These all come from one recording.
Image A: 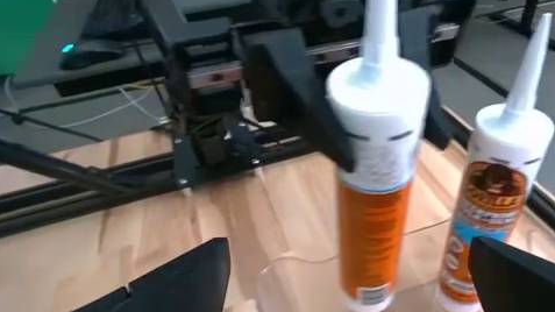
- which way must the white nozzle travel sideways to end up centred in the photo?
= left
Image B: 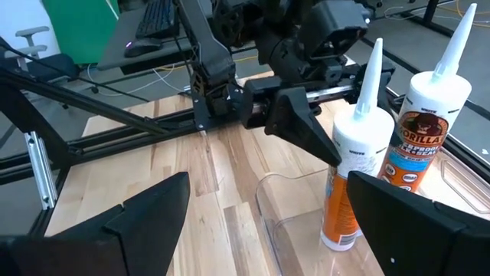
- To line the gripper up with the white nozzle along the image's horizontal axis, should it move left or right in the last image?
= right
